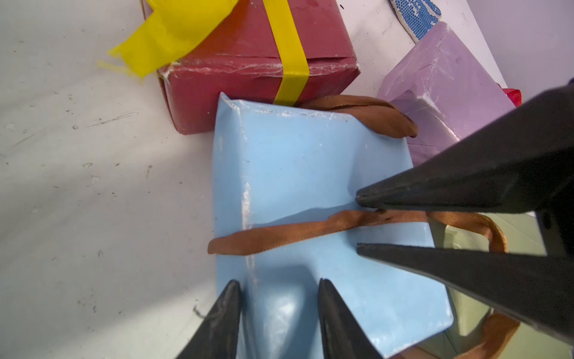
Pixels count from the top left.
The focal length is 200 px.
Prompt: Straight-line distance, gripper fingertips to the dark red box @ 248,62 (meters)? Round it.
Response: The distance from the fingertips to the dark red box @ 248,62 is 0.11 meters.

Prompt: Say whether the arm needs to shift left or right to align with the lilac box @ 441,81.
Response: To grasp the lilac box @ 441,81, the jaws have to slide right.

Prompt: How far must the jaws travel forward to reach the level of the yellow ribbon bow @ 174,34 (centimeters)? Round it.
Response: The axial distance from the jaws to the yellow ribbon bow @ 174,34 is 4 centimeters.

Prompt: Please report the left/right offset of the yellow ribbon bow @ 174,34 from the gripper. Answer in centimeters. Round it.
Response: The lateral offset of the yellow ribbon bow @ 174,34 from the gripper fingertips is 5 centimeters left.

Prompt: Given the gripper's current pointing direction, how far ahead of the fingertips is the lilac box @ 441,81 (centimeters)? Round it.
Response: Looking down the gripper's axis, the fingertips are behind the lilac box @ 441,81 by 14 centimeters.

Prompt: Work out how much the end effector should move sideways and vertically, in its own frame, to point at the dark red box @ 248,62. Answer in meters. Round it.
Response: Aligning the claw with the dark red box @ 248,62 in the gripper's frame takes 0.02 meters left and 0.09 meters up.

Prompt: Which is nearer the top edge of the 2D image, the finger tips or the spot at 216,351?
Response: The finger tips are nearer the top of the 2D image than the spot at 216,351.

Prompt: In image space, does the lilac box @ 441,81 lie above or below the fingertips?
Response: In the shot, the lilac box @ 441,81 is above the fingertips.

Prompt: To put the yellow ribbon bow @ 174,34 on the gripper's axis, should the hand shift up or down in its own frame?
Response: For pointing at the yellow ribbon bow @ 174,34, the required vertical shift in the gripper's own frame is up.

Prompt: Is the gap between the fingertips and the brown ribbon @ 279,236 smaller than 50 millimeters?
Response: yes

